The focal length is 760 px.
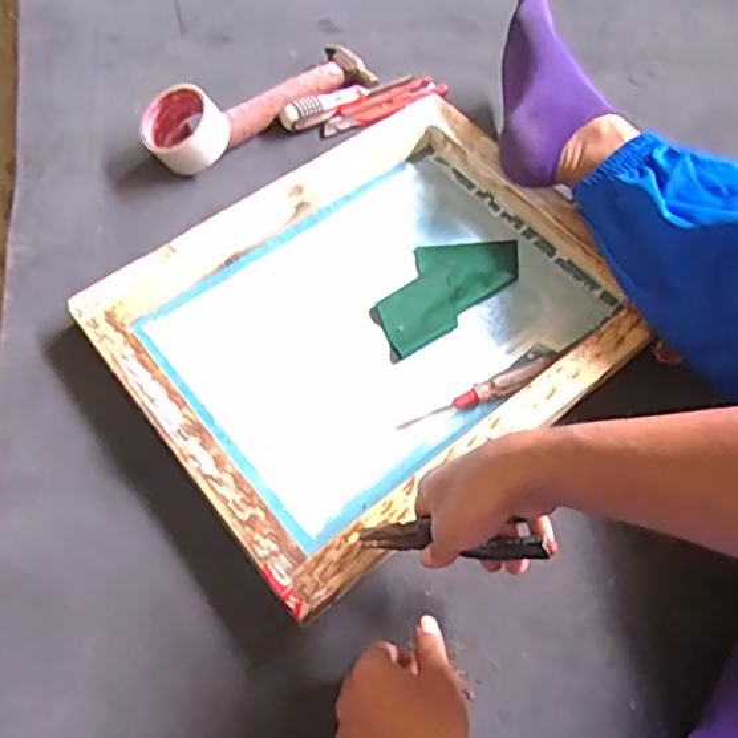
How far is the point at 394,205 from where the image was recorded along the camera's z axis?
813 millimetres

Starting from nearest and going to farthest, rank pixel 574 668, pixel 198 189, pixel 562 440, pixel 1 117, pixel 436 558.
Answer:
1. pixel 562 440
2. pixel 436 558
3. pixel 574 668
4. pixel 198 189
5. pixel 1 117

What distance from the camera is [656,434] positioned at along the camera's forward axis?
1.351 feet

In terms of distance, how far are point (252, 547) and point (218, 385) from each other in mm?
174

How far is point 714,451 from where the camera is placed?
38.8cm

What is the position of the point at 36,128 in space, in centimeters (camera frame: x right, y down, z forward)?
(-37.1, -26.9, 84.7)

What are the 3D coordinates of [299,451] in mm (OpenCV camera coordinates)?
(-63, 75, 688)

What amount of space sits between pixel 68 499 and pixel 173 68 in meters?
0.533

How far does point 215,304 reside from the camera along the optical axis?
29.98 inches

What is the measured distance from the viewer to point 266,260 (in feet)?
2.581

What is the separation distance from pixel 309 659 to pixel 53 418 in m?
0.319

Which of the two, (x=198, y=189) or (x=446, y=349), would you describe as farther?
(x=198, y=189)

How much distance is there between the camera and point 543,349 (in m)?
0.729

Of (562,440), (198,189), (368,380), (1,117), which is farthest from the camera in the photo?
(1,117)

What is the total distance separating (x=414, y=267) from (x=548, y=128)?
19.0 centimetres

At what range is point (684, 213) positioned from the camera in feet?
2.121

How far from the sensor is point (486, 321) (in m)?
0.742

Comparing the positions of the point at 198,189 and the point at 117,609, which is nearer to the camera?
the point at 117,609

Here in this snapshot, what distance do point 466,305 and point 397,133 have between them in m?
0.220

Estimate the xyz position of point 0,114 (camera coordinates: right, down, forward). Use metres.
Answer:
(-0.443, -0.306, 0.914)

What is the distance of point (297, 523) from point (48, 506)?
0.218m

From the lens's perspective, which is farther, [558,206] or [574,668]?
[558,206]

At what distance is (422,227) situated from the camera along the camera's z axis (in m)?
0.801
